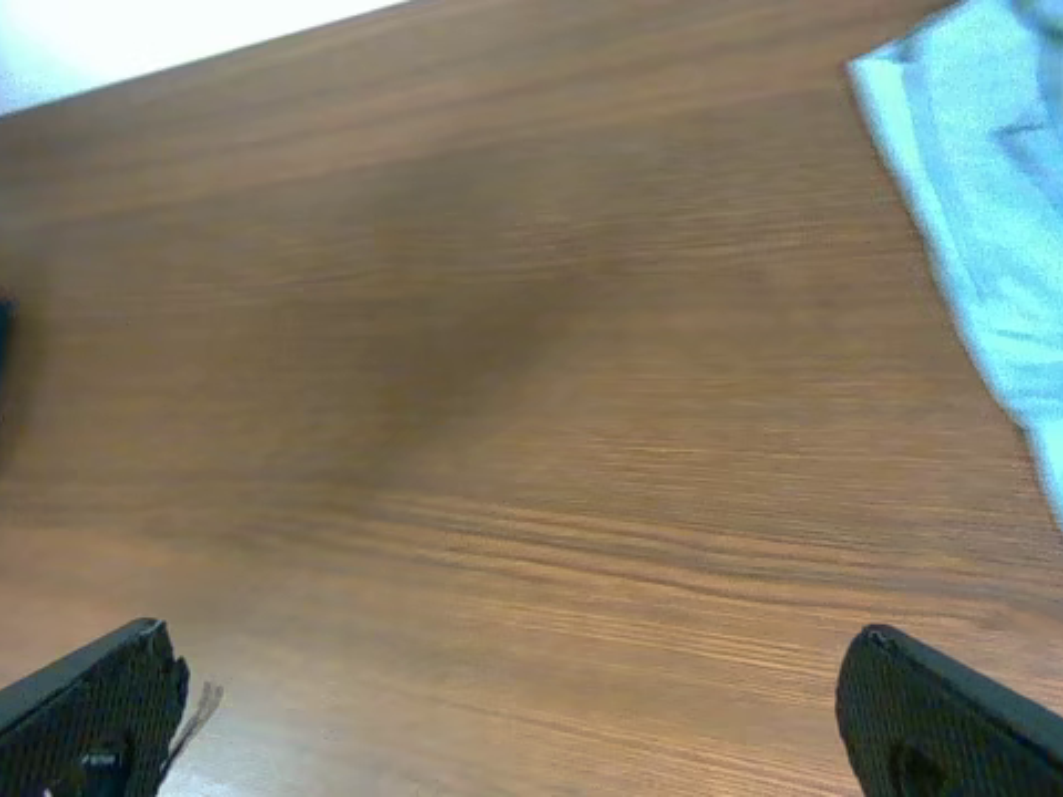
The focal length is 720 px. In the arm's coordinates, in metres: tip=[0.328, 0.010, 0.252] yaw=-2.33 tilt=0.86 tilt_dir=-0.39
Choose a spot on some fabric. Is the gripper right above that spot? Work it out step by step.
Fabric: pixel (1044, 102)
Where the gripper would land: (740, 663)
Error right in the picture ≈ 0.161 m
Error up in the picture ≈ 0.240 m
Picture right, in the arm's axes = (cos(yaw), sin(yaw)) = (cos(-2.33), sin(-2.33)) = (-0.688, -0.725)
Picture up, in the arm's axes = (-sin(yaw), cos(yaw)) = (0.725, -0.688)
Move = error right × picture right + error up × picture up = 0.161 × (-0.688, -0.725) + 0.240 × (0.725, -0.688) = (0.063, -0.282) m
Goal = tip + move = (0.328, 0.010) + (0.063, -0.282) = (0.391, -0.272) m
Distance to move = √(0.063² + (-0.282)²) = 0.289 m
Lined up (within 0.02 m)? 0.289 ≥ 0.02, so no
